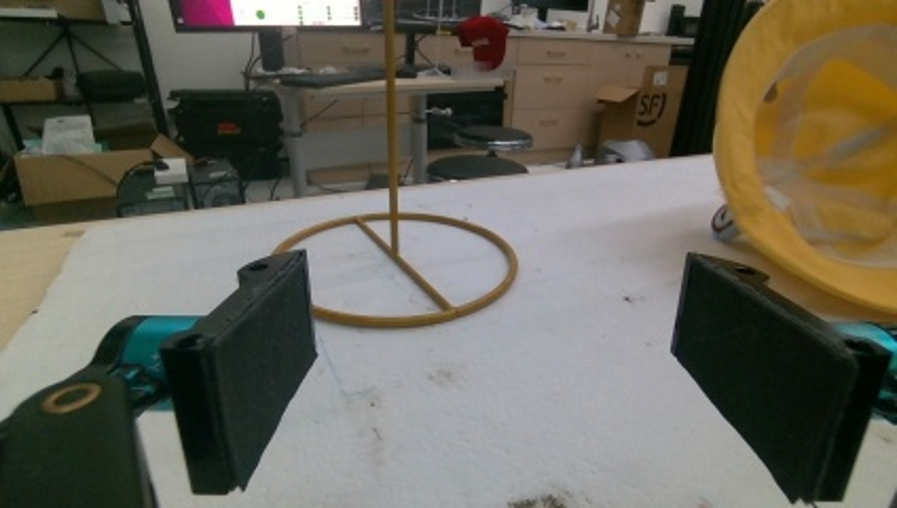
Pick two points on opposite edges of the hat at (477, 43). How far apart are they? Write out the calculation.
Actual size ~ 16.5 cm
Edges: (462, 43), (504, 43)
Apparent size = 504 - 462 = 42 px
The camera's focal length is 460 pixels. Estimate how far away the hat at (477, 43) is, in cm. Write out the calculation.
Depth = focal length * actual size / apparent size = 460 * 16.5 / 42 = 180.7 cm
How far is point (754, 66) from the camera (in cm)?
28.3
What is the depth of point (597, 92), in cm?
316.4
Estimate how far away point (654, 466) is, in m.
0.16
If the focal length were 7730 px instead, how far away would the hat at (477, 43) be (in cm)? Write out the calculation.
Depth = focal length * actual size / apparent size = 7730 * 16.5 / 42 = 3036.8 cm
